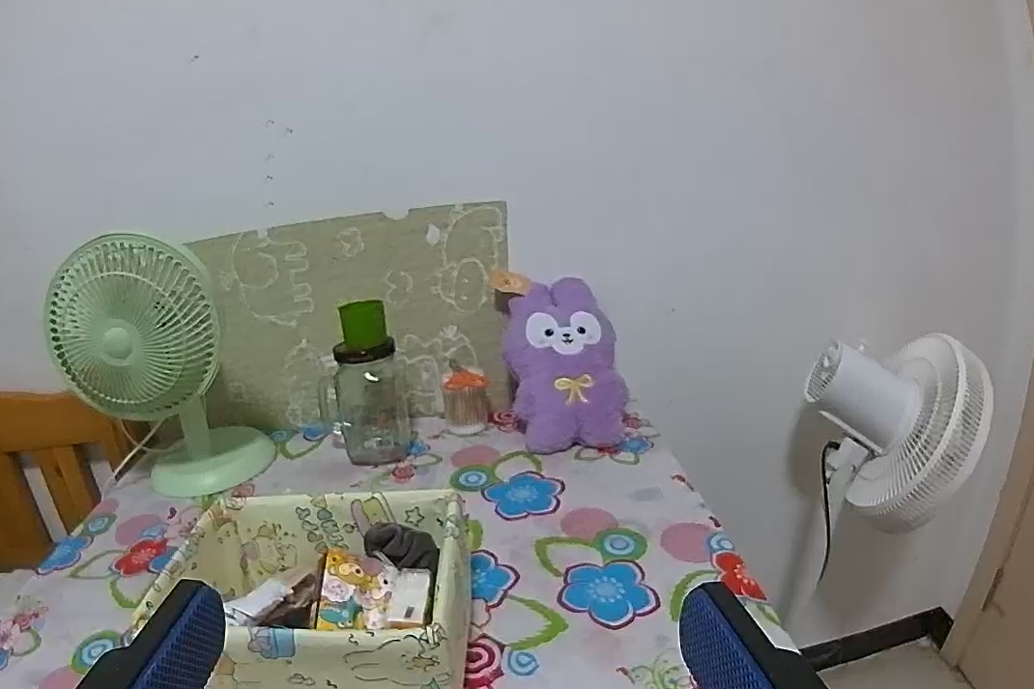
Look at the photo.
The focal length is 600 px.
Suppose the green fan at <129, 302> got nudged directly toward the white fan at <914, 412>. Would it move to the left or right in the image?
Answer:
right
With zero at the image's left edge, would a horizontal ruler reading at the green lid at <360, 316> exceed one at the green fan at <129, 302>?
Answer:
yes
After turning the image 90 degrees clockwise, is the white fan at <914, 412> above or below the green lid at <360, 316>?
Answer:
below
